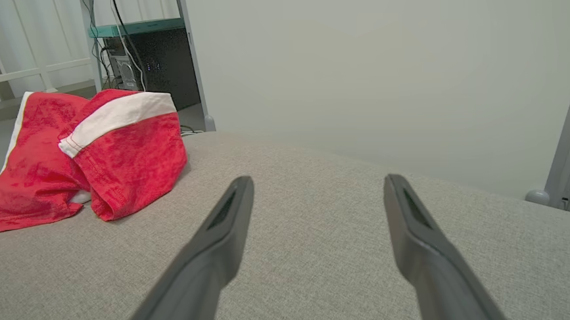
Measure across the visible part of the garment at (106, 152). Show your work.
Physical size ≈ 23.3 cm
Edges: (4, 163), (183, 144)
Apparent size = √((183 - 4)² + (163 - 144)²) = 180 px
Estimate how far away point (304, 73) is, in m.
0.816
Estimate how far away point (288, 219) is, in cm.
33.7
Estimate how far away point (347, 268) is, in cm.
27.2
